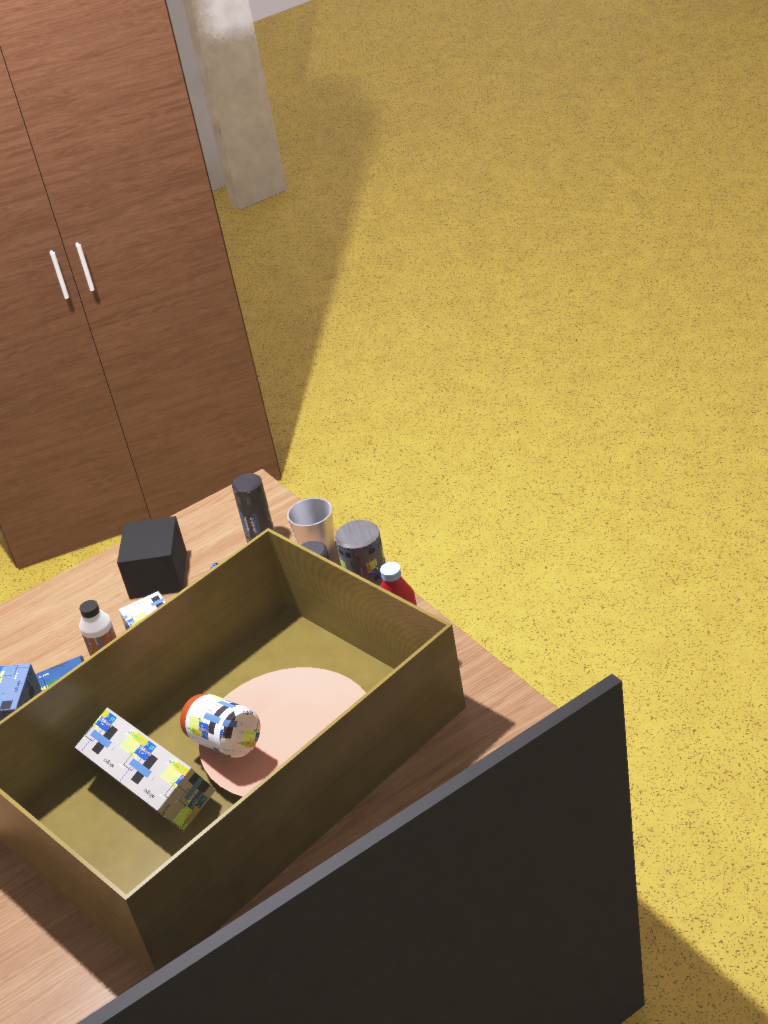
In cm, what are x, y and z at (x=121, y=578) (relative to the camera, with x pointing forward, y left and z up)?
(252.2, 46.4, -11.8)

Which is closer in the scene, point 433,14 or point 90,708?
point 90,708

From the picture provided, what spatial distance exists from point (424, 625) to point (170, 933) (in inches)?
22.28

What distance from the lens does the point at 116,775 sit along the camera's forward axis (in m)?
2.038

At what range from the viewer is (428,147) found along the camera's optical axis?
5.309 meters

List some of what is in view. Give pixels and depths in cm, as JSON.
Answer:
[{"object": "bottle", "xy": [95, 626], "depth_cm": 228.8}]

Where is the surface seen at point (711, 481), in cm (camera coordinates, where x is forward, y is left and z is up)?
(348.0, -80.0, 7.4)

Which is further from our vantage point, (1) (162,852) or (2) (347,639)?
(2) (347,639)

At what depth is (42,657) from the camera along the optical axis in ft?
7.823

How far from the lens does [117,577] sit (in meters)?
2.526

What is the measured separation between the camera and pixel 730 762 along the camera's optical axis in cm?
277.8

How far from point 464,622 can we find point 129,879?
137.1cm

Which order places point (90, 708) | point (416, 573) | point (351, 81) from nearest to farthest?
point (90, 708)
point (416, 573)
point (351, 81)

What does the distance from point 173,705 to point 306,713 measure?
0.729ft

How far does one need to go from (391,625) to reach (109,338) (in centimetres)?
149.2

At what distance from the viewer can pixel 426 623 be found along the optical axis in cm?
208.2

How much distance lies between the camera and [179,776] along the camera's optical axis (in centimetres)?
199.4

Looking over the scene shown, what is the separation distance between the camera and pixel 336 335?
4.314 m
